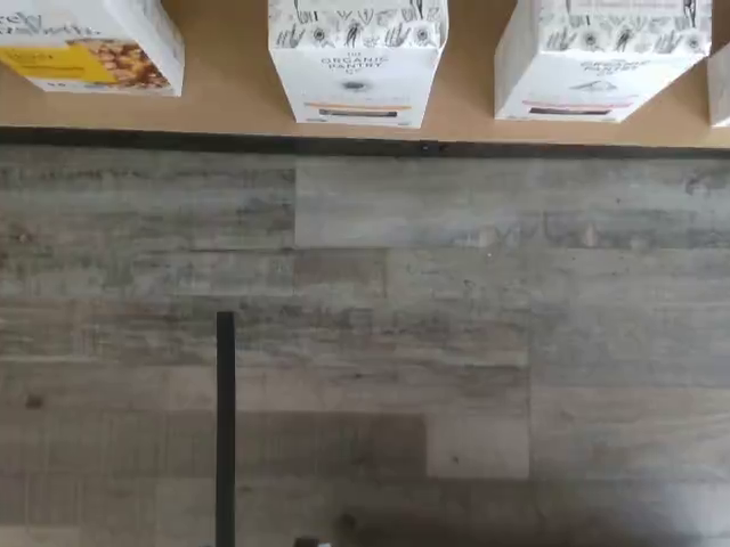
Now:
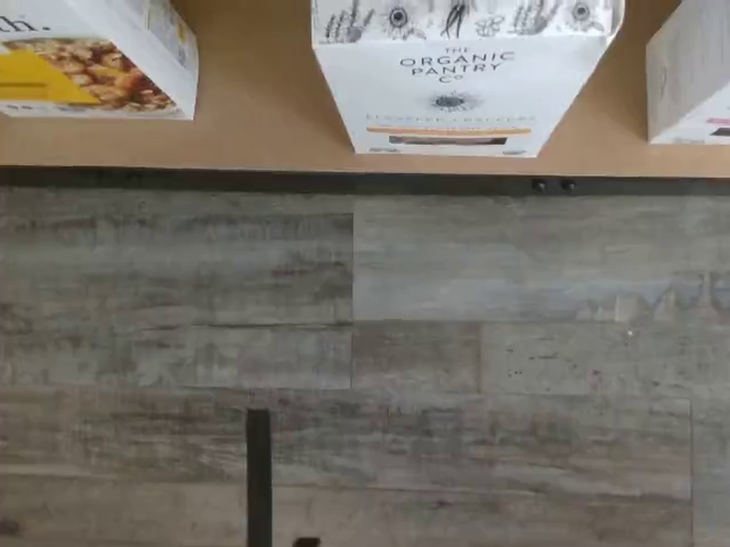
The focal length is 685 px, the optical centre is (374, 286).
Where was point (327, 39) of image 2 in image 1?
[277, 45]
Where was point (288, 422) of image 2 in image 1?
[247, 320]
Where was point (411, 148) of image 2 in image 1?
[334, 119]
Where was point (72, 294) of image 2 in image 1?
[83, 227]
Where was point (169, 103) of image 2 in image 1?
[166, 83]
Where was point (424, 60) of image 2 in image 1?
[335, 60]
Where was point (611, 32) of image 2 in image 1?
[440, 47]
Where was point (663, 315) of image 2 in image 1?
[511, 242]
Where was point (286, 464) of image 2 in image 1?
[246, 350]
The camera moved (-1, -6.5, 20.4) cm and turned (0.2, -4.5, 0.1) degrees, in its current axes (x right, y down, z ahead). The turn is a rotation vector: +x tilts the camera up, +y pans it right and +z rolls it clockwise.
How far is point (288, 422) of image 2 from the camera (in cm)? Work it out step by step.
Same point in image 1: (247, 320)
Lens distortion: small
Without the rotation = (247, 320) rotated by (-0.2, 4.5, -0.1) degrees = (302, 322)
Parallax in y = 322 - 422 = -100 px
Pixels from centre = 322 - 286 = 36 px
Depth = (focal length · move down - pixels from centre · move ahead) / parallax = (685 · (-6.5) - 36 · 20.4) / (-100) = (-4452.5 - 734.4) / (-100) = -5186.9 / (-100) = 51.9 cm
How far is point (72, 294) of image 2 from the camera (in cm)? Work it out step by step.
Same point in image 1: (83, 227)
Lens distortion: small
Without the rotation = (83, 227) rotated by (-0.2, 4.5, -0.1) degrees = (145, 232)
Parallax in x = 145 - 72 = 73 px
Pixels from centre = 145 - 374 = -229 px
Depth = (focal length · move right - pixels from centre · move ahead) / parallax = (685 · (-1) - (-229) · 20.4) / 73 = (-685 - (-4671.6)) / 73 = 3986.6 / 73 = 54.6 cm
